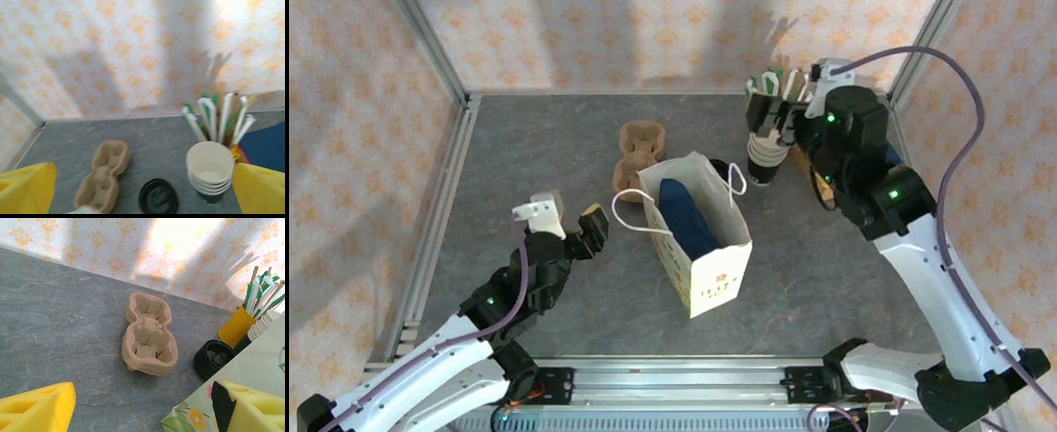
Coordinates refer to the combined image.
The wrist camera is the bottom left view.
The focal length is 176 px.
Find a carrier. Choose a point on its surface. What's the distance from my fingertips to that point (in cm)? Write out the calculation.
Where the fingertips would meet: at (142, 390), depth ≈ 9.4 cm
Carrier: at (149, 338), depth ≈ 37.7 cm
Forward = object depth − fingertip depth = 37.7 − 9.4 = 28.3 cm
Right of the fingertips ≈ 1.9 cm
Down from the fingertips ≈ -0.7 cm
Straight-line distance = √(forward² + right² + down²) = √(28.3² + 1.9² + (-0.7)²) = 28.4 cm
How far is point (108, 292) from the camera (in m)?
0.52
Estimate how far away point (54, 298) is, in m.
0.43
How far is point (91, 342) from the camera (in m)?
0.38
